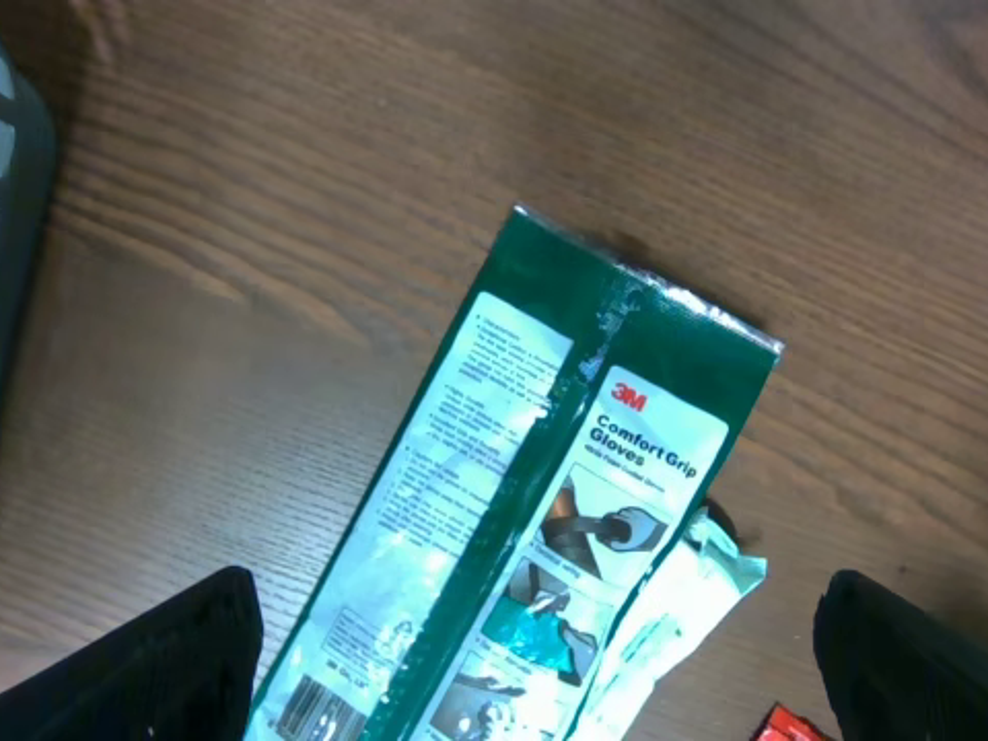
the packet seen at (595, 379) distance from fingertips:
8 in.
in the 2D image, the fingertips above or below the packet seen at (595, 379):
Below.
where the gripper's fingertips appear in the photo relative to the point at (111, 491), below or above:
Below.
